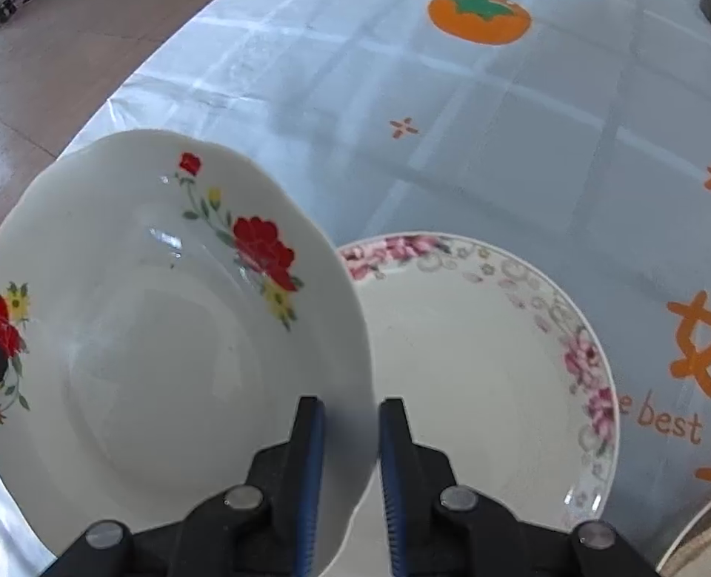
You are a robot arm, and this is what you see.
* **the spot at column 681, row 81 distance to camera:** 277mm.
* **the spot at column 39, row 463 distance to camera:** 142mm.
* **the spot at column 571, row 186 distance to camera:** 250mm.
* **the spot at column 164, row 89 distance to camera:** 351mm.
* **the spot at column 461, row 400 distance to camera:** 195mm.
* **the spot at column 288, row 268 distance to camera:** 132mm.
